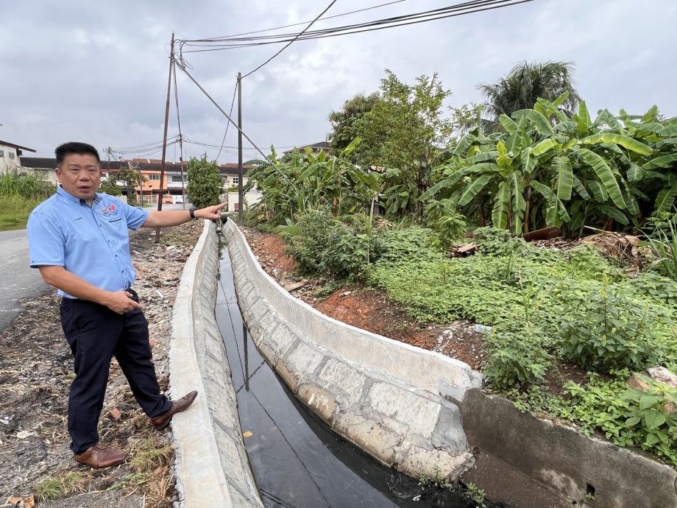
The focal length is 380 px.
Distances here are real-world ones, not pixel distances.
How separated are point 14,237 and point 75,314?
39.7 feet

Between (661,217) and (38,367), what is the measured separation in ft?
29.4

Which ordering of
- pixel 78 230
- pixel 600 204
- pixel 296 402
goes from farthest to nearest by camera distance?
pixel 600 204
pixel 296 402
pixel 78 230

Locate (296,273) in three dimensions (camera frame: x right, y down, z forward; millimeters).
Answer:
(-771, 355, 6922)

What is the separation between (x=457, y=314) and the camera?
402cm

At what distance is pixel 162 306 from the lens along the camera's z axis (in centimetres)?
603

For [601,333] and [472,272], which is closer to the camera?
[601,333]

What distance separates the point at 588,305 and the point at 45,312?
20.9 ft

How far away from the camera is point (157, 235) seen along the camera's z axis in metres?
12.4

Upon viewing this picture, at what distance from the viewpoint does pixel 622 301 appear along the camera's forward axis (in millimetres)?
2910

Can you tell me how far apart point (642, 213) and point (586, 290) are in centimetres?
499

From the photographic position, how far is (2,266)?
7.45m

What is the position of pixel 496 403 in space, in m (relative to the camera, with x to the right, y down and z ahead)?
(1.23, 1.17, 2.97)

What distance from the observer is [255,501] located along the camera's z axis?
270 cm

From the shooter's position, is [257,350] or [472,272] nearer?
[472,272]

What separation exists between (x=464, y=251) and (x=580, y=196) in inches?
118

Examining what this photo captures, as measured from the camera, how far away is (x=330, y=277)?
6.08 meters

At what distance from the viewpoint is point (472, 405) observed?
3.12 metres

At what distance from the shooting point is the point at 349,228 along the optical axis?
6234 millimetres

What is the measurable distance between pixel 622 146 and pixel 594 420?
20.9 ft

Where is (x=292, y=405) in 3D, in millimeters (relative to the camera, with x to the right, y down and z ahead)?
(-554, 1822, 4574)

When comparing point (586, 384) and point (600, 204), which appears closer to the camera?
point (586, 384)

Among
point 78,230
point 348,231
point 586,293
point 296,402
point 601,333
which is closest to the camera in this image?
point 78,230
